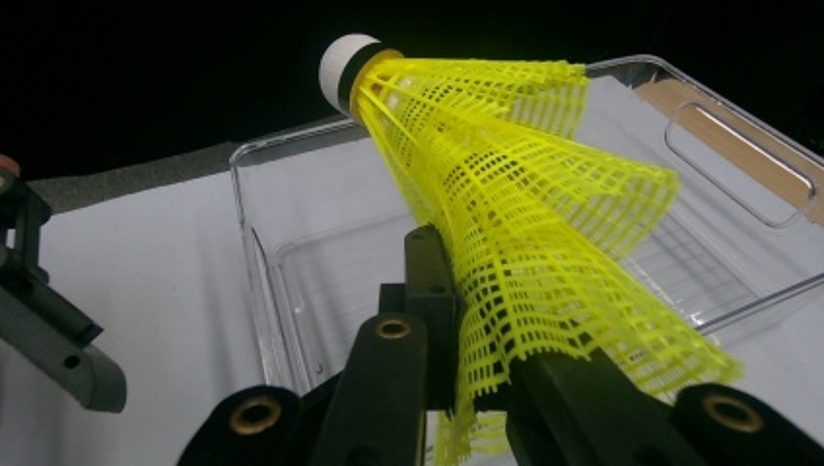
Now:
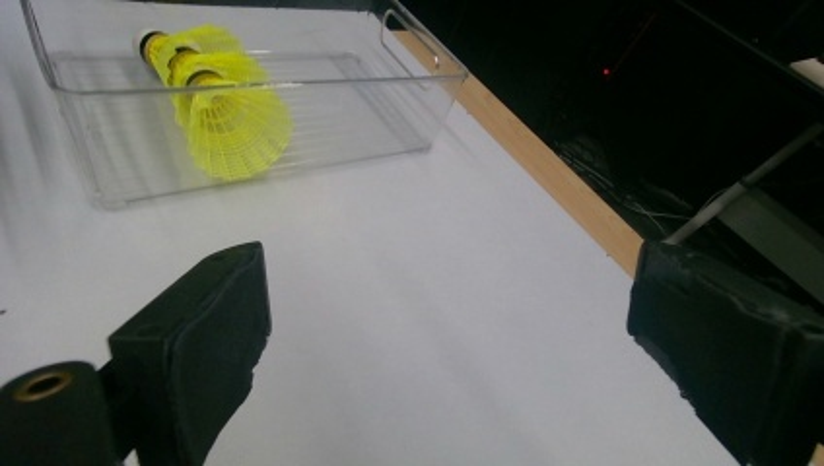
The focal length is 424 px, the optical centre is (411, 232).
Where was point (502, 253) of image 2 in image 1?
out of view
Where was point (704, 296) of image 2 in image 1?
on the gripper
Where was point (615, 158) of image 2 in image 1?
out of view
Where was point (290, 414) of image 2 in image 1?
out of view
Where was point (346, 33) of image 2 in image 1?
[593, 120]
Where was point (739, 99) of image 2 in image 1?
out of view
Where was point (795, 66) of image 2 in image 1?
out of view
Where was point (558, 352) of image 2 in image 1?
out of view
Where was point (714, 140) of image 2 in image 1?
out of view
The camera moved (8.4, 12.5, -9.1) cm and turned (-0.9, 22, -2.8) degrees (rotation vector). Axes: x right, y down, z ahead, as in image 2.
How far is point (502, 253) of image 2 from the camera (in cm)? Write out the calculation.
Same point in image 1: out of view, so can't triangulate
Estimated depth ~ 32.4 cm
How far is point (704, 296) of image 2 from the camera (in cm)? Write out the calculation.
Same point in image 1: it moves with the camera, so can't triangulate
Estimated depth ~ 7.2 cm
